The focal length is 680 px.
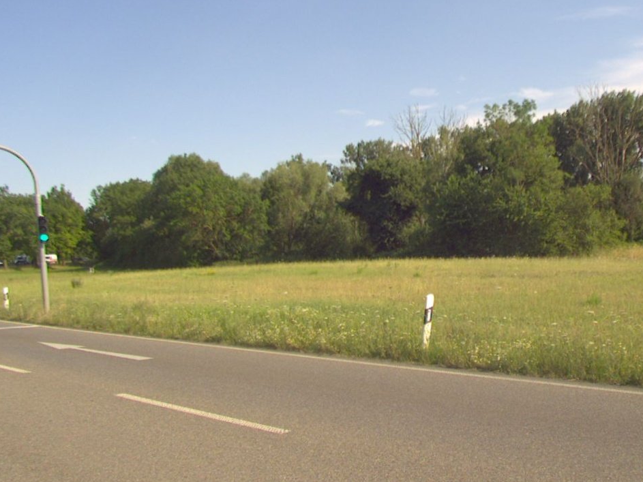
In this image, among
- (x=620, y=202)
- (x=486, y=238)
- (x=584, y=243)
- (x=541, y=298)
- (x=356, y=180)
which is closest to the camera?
(x=541, y=298)

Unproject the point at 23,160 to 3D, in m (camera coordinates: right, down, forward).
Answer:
(-9.68, -2.55, 23.82)

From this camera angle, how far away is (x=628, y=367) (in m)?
8.16

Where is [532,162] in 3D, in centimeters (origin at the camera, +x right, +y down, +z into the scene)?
(1757, -633, 5494)

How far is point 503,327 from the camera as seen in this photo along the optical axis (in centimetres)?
1142

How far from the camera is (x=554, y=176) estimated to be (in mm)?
53048

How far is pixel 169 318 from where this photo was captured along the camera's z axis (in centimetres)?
1684

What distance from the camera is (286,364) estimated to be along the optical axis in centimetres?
1046

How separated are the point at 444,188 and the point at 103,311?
42813 millimetres

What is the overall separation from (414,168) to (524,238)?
2567 centimetres

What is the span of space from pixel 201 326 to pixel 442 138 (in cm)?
5585

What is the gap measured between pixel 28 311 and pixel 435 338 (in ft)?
55.6

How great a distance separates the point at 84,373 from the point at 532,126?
49155mm

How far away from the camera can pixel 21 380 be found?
975cm

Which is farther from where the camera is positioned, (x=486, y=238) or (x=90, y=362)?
(x=486, y=238)

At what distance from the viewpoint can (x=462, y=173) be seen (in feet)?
209

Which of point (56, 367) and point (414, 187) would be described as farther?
point (414, 187)

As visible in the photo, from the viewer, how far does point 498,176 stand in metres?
57.6

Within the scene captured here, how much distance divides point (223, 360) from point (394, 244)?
67782 millimetres

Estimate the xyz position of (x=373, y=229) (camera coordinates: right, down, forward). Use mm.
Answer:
(6065, -1291, 77695)

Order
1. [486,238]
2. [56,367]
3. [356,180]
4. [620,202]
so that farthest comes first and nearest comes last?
1. [356,180]
2. [620,202]
3. [486,238]
4. [56,367]

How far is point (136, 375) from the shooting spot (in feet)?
32.8

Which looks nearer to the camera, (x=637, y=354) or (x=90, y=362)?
(x=637, y=354)
